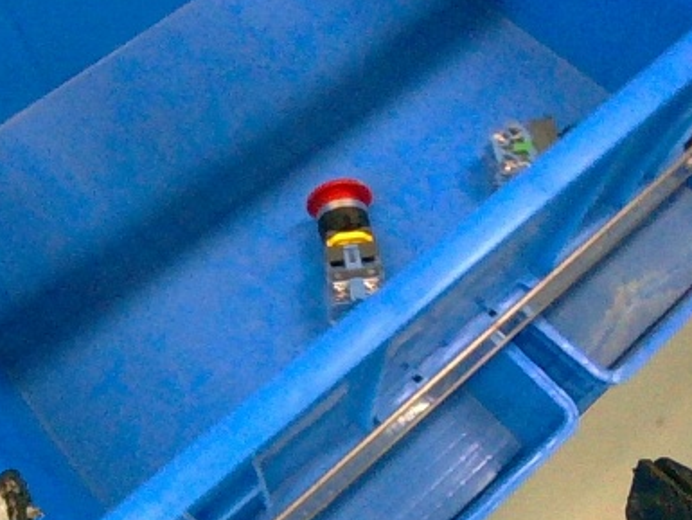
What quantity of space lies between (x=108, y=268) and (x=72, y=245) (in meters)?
0.028

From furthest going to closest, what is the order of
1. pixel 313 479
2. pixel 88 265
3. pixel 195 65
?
pixel 195 65
pixel 88 265
pixel 313 479

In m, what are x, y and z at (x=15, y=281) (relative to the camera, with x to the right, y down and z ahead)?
(-0.197, 0.012, 0.415)

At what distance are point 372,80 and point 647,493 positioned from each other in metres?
0.433

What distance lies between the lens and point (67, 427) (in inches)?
14.71

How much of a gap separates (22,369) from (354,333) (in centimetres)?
25.0

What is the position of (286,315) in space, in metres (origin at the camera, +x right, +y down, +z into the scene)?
(-0.035, 0.032, 0.415)

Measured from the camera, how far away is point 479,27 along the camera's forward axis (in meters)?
0.526

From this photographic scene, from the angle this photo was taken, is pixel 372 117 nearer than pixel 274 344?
No

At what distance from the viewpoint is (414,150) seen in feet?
1.563

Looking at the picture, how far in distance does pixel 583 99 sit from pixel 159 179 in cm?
27.7

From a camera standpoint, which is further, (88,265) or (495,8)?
(495,8)

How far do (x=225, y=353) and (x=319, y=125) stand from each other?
0.558ft

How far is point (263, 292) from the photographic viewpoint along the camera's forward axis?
0.423m

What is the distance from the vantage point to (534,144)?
44.4 cm

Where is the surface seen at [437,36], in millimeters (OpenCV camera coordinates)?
(61, -152, 522)

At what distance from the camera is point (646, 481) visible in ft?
0.327

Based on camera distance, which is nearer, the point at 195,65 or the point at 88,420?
the point at 88,420

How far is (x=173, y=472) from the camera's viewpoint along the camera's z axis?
0.642 feet

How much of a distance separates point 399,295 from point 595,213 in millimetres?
244

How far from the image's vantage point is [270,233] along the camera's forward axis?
1.457ft

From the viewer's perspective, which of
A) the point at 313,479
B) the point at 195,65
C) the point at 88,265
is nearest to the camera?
the point at 313,479

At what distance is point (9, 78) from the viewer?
444mm
